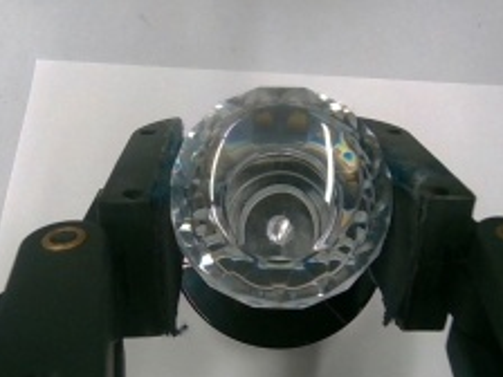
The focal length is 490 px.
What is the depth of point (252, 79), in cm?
14.8
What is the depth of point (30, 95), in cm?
15.0
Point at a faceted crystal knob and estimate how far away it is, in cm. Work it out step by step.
Pixel: (279, 187)
Endpoints: (171, 198), (389, 198)
Size in pixels = 389 - 171 = 218 px
True size ~ 3.4 cm
Depth = focal length * true size / size in pixels = 490 * 3.4 / 218 = 7.6 cm
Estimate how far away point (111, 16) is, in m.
0.156
